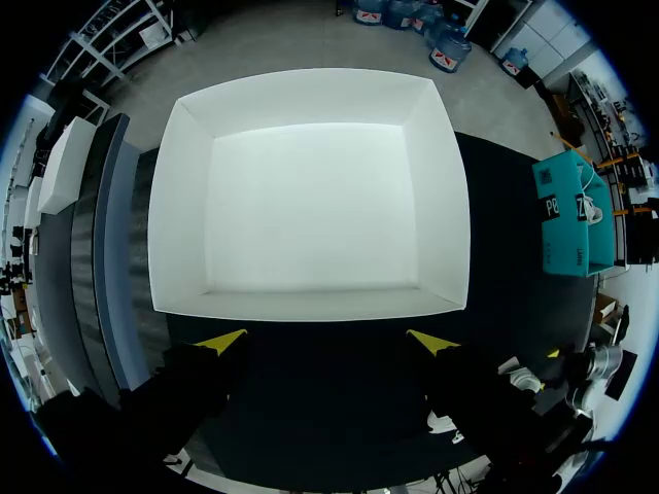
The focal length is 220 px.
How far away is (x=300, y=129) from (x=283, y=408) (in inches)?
20.99

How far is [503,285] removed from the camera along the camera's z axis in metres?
0.349

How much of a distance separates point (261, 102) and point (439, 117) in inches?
10.32

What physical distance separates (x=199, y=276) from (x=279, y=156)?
24.6cm

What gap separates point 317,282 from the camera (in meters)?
0.346

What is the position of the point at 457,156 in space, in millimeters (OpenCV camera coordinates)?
(154, -113, 207)

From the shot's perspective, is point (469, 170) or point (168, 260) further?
point (469, 170)

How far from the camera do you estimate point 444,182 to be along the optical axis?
9.67 inches

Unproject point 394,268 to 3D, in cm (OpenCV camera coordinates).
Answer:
(11.0, 2.6, 34.6)

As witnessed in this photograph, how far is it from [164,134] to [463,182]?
15.48 inches

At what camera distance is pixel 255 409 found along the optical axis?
34.7 cm

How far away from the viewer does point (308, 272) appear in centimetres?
34.6

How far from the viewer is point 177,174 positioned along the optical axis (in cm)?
25.1

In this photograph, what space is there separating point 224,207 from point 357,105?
283mm

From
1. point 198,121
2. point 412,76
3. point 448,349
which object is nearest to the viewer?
point 448,349

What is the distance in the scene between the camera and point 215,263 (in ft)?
1.129

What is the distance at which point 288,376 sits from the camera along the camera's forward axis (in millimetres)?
347

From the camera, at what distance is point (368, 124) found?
0.345 m

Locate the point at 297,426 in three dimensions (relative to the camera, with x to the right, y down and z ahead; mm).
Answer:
(-65, 367, 348)

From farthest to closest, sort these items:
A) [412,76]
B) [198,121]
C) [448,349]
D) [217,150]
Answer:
1. [217,150]
2. [198,121]
3. [412,76]
4. [448,349]

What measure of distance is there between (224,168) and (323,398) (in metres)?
0.468

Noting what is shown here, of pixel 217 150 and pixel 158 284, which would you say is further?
pixel 217 150
